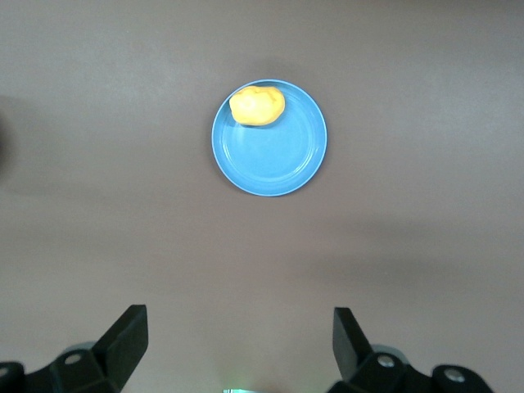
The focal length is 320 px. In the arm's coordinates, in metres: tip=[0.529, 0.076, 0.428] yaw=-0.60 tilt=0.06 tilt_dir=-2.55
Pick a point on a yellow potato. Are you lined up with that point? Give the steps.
Yellow potato: at (257, 106)
Spot straight below the gripper: (261, 191)
Offset right in the picture ≈ -0.004 m
Offset up in the picture ≈ 0.144 m
Picture right, in the arm's axes = (cos(yaw), sin(yaw)) = (cos(-0.60), sin(-0.60)) = (0.825, -0.565)
Picture up, in the arm's axes = (-sin(yaw), cos(yaw)) = (0.565, 0.825)
Move = offset right · picture right + offset up · picture up = -0.004 · (0.825, -0.565) + 0.144 · (0.565, 0.825) = (0.078, 0.121) m
Target = tip + move = (0.529, 0.076) + (0.078, 0.121) = (0.607, 0.197) m
Distance to move = √(0.078² + 0.121²) = 0.144 m
Lined up (within 0.02 m)? 0.144 ≥ 0.02, so no
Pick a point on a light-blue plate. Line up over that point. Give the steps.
Light-blue plate: at (270, 160)
Spot straight below the gripper: (261, 191)
Offset right in the picture ≈ 0.018 m
Offset up in the picture ≈ 0.056 m
Picture right, in the arm's axes = (cos(yaw), sin(yaw)) = (cos(-0.60), sin(-0.60)) = (0.825, -0.565)
Picture up, in the arm's axes = (-sin(yaw), cos(yaw)) = (0.565, 0.825)
Move = offset right · picture right + offset up · picture up = 0.018 · (0.825, -0.565) + 0.056 · (0.565, 0.825) = (0.046, 0.036) m
Target = tip + move = (0.529, 0.076) + (0.046, 0.036) = (0.575, 0.112) m
Distance to move = √(0.046² + 0.036²) = 0.058 m
Lined up before the move (within 0.02 m)? 0.058 ≥ 0.02, so no
